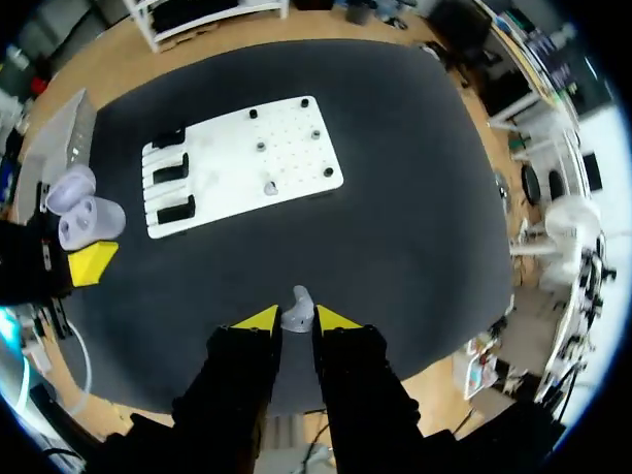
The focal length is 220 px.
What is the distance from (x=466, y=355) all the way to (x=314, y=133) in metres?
1.333

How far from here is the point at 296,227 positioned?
29.0cm

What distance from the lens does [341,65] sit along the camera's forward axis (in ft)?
1.029

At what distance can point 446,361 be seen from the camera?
103.3 centimetres

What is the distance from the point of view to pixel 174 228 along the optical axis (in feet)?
0.863

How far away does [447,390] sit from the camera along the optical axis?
1040 mm

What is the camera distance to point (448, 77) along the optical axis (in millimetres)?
359

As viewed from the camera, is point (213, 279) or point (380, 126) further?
point (380, 126)

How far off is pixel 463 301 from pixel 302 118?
419 millimetres

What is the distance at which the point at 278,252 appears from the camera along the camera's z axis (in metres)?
0.286

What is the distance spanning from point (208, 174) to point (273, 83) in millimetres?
189

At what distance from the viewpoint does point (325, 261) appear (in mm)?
294

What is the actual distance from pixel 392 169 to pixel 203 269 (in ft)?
1.030

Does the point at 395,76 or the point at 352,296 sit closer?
the point at 352,296

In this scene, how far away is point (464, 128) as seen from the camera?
1.147 feet

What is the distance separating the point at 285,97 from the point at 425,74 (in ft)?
1.097

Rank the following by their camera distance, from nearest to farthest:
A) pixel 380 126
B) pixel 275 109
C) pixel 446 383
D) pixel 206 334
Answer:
1. pixel 206 334
2. pixel 275 109
3. pixel 380 126
4. pixel 446 383

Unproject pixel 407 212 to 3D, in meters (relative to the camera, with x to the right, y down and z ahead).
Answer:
(0.141, -0.037, 0.315)

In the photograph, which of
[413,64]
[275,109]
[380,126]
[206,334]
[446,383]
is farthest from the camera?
[446,383]

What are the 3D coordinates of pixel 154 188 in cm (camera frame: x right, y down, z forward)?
(-24.2, -7.1, 25.6)

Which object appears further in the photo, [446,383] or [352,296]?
[446,383]

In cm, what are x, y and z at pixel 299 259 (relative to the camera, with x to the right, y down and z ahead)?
(-2.2, 3.0, 28.9)

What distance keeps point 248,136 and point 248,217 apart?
11.8 cm
